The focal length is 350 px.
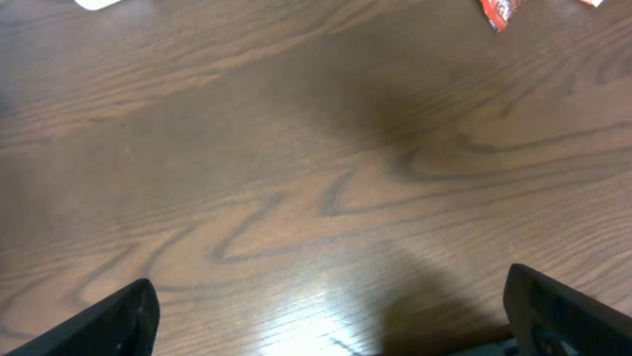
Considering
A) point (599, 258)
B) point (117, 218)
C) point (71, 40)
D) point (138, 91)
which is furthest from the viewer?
point (71, 40)

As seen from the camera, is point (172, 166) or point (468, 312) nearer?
point (468, 312)

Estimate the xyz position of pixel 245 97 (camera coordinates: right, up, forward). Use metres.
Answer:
(-0.089, 0.103, 0.441)

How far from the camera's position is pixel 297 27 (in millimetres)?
450

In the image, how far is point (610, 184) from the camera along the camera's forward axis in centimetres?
34.3

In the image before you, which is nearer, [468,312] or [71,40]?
[468,312]

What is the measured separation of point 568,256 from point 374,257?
7.57 inches

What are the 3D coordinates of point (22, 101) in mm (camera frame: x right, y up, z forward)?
(-429, 112, 506)

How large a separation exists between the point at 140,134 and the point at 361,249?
1.060ft

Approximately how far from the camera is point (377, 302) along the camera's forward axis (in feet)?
1.181

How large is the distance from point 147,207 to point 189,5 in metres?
0.290

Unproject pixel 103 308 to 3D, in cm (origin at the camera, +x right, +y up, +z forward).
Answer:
(-4.6, -2.9, 7.5)

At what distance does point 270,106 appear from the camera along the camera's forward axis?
432 mm

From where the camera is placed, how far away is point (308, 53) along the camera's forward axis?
43.9 centimetres

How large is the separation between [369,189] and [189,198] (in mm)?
218

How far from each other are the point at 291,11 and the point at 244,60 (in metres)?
0.091

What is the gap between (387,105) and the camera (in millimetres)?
405

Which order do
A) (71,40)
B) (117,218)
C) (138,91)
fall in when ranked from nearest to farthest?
(117,218) → (138,91) → (71,40)

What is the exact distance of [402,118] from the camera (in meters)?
0.398

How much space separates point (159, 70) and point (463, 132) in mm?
403

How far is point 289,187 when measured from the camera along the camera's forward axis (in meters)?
0.405

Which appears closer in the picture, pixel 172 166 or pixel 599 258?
pixel 599 258

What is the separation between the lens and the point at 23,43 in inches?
20.89
